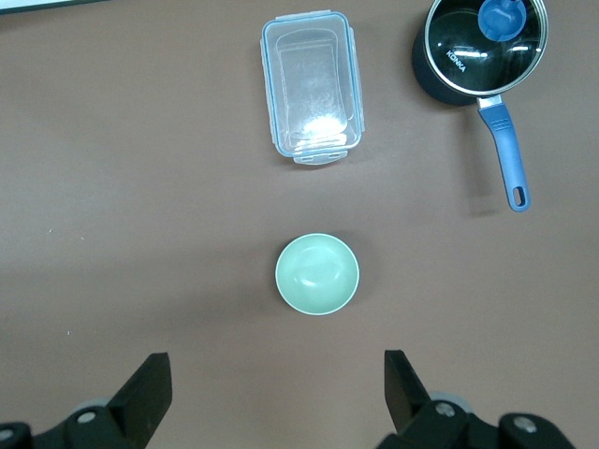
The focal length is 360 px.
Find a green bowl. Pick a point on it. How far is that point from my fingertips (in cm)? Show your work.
Where the fingertips would meet: pixel (277, 357), depth ≈ 16.4 cm
Green bowl: pixel (316, 273), depth ≈ 62.1 cm
Forward = object depth - fingertip depth = 62.1 - 16.4 = 45.7 cm
Right of the fingertips ≈ 3.6 cm
Down from the fingertips ≈ 2.2 cm
Total distance = √(forward² + right² + down²) = √(45.7² + 3.6² + 2.2²) = 45.9 cm
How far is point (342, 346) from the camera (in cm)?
64.0
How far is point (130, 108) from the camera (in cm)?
61.3
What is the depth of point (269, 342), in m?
0.64
